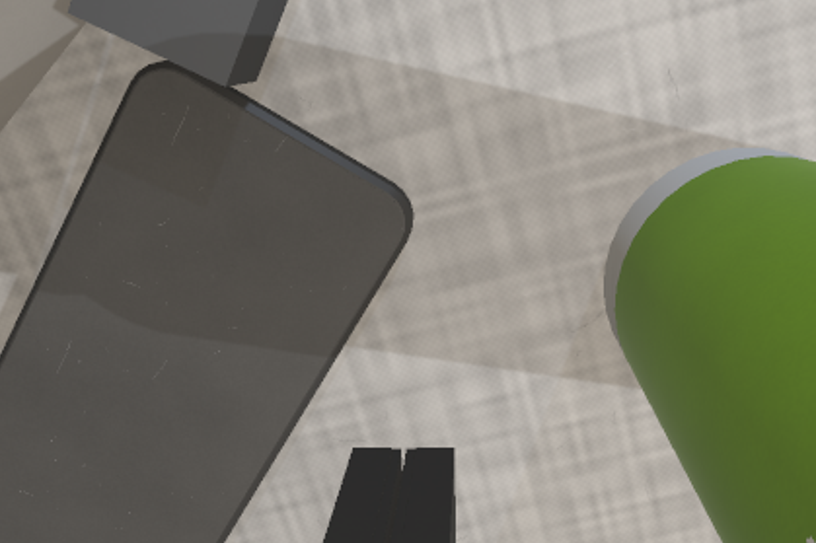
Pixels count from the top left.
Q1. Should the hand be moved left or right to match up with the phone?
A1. Left.

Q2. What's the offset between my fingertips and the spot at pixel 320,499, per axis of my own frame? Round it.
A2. Left by 1 inch; down by 2 inches; forward by 3 inches.

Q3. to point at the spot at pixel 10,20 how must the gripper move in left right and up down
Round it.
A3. Left by 3 inches; up by 3 inches.

